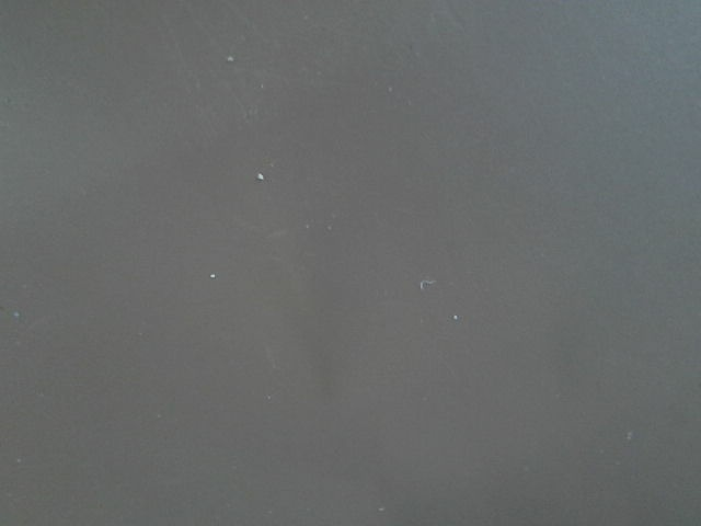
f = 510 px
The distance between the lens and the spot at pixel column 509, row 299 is eight inches.
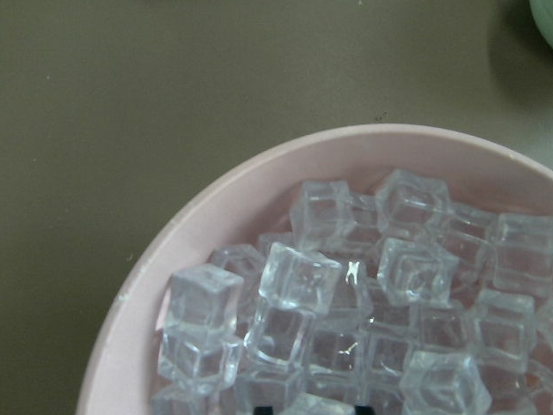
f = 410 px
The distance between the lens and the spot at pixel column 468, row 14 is eleven inches.
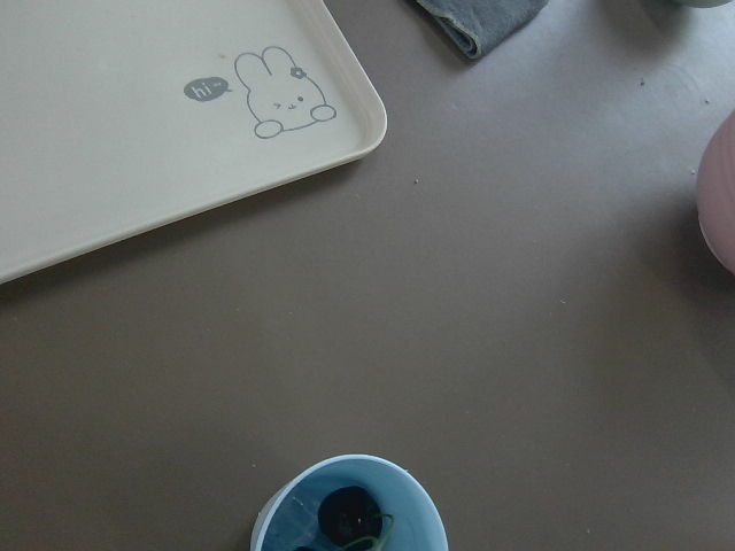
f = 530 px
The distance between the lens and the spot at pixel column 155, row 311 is eleven inches.
